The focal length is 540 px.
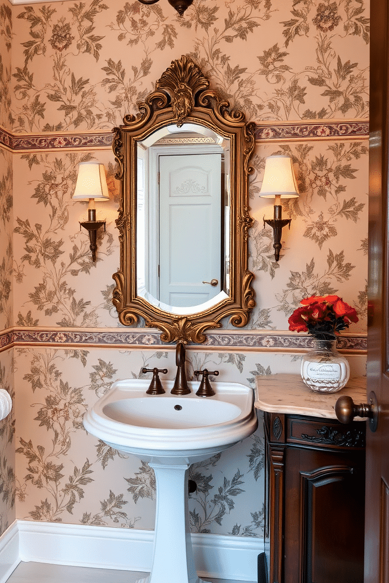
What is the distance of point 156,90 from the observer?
2.30 metres

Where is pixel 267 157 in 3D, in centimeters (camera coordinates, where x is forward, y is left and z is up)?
(229, -31, 57)

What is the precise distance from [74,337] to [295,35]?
5.30 ft

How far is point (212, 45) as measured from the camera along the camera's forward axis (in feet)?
7.55

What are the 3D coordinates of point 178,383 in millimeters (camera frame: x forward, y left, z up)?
(2224, 68, -384)

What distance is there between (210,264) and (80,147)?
786 millimetres

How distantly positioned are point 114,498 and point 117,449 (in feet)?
2.38

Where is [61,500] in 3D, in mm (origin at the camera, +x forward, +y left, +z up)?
(2473, 622, -979)

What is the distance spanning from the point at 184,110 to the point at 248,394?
1.23 m

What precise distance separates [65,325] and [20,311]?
227mm

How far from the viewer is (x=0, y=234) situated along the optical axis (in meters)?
2.32

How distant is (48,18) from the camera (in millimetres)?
2384

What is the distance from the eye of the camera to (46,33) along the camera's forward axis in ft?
7.84

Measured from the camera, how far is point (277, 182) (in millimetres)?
2157

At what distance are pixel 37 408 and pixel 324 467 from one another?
4.43ft

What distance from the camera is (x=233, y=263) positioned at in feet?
7.52

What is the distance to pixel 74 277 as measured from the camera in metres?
2.42

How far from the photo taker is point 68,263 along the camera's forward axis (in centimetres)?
242
